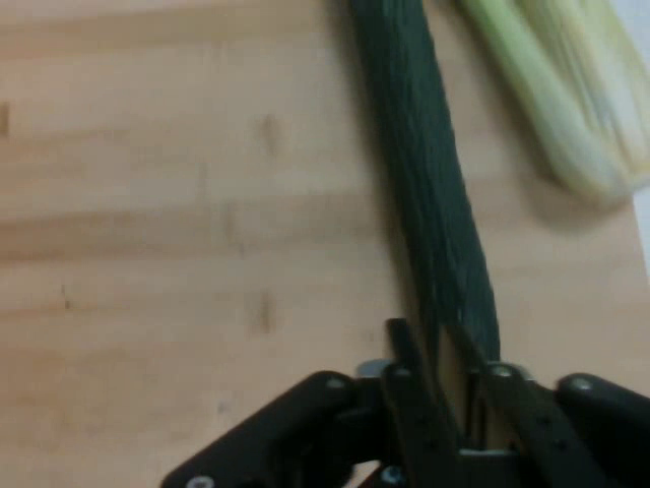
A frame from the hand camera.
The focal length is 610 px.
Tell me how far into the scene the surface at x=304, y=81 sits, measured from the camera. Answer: approximately 343 millimetres
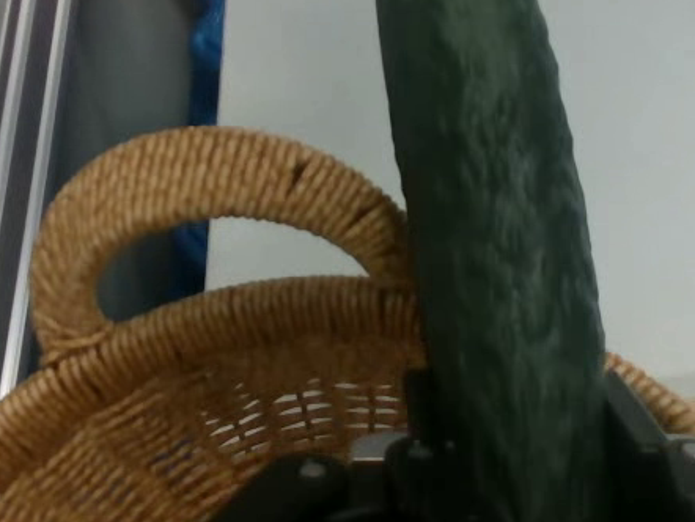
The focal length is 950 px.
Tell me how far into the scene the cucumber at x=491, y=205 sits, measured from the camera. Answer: approximately 146 millimetres
